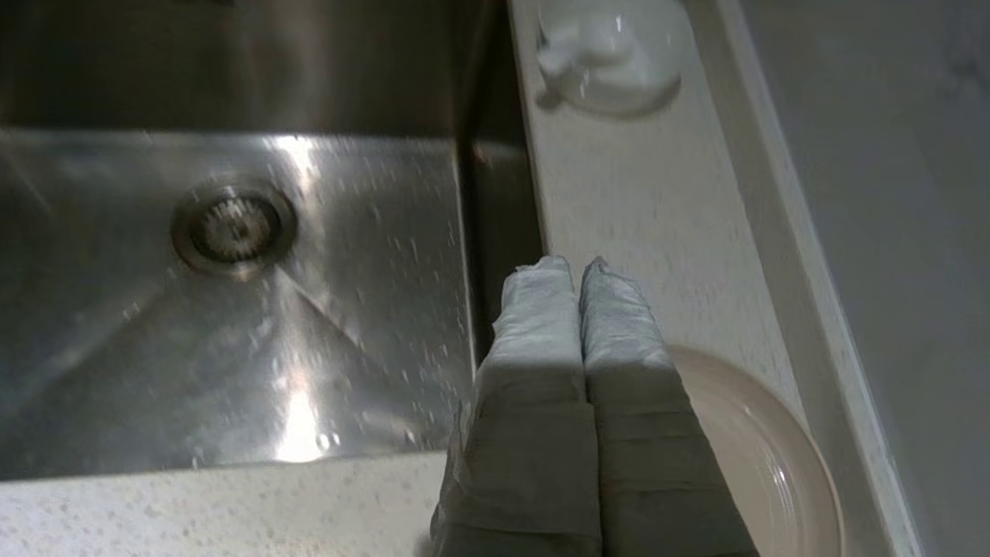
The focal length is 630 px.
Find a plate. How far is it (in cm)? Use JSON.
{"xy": [770, 474], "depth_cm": 38.0}
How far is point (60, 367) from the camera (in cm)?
55.5
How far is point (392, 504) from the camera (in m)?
0.341
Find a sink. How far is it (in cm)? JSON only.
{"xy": [87, 358], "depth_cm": 56.1}
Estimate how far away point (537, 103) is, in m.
0.472
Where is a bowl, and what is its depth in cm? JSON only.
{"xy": [634, 79], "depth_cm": 48.5}
